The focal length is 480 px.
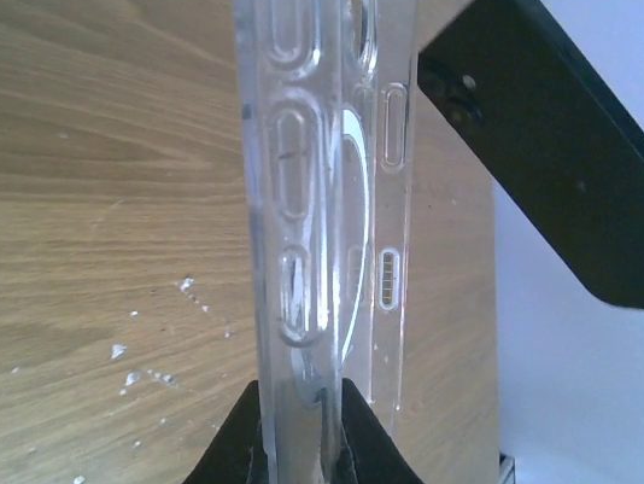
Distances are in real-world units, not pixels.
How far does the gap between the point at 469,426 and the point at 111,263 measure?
20.21 inches

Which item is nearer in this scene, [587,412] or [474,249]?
[474,249]

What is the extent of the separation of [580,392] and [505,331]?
4.93 inches

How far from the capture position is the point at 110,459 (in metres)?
0.196

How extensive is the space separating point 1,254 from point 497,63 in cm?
19.0

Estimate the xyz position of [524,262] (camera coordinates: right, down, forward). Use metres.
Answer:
(0.295, 0.030, 0.705)

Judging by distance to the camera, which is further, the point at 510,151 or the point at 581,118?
the point at 510,151

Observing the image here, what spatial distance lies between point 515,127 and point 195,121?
148 millimetres

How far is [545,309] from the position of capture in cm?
69.3

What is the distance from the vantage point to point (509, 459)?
734 millimetres

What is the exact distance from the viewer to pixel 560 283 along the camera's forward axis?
0.681 m

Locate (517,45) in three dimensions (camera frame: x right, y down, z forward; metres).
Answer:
(0.066, -0.066, 0.160)

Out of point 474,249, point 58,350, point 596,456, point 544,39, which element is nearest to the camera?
point 544,39

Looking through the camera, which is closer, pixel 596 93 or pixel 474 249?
pixel 596 93

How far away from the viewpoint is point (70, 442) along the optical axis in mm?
182

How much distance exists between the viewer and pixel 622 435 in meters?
0.652

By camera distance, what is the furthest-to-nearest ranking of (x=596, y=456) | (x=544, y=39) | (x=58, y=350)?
(x=596, y=456), (x=58, y=350), (x=544, y=39)

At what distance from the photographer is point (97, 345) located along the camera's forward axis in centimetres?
19.2

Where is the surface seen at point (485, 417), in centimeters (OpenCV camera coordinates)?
(21.4, 23.0, 63.1)

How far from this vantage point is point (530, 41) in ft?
0.512

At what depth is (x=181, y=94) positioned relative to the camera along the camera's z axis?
22.9 centimetres

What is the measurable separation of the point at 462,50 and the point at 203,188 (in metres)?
0.137

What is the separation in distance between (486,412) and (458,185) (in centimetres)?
30.9
